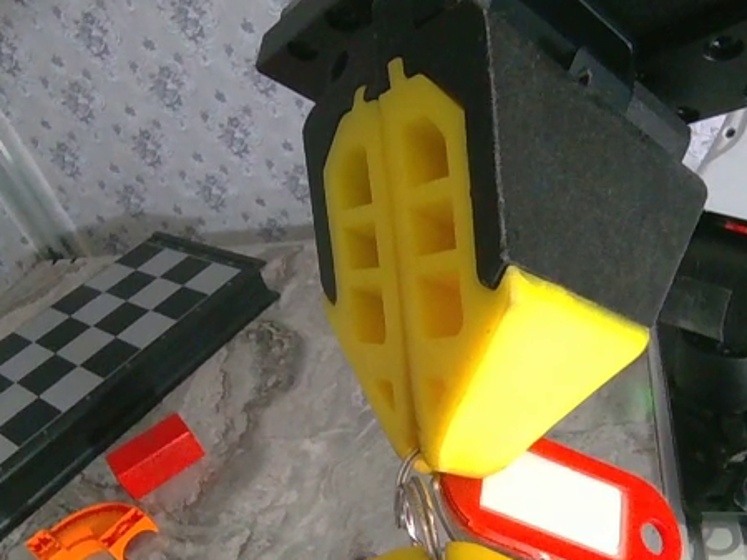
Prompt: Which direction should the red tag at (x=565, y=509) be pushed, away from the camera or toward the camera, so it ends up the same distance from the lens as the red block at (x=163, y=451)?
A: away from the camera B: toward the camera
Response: A

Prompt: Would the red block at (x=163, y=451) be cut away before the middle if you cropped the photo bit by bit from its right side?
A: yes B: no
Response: B

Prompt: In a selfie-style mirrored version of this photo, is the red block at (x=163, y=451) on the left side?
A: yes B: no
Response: B

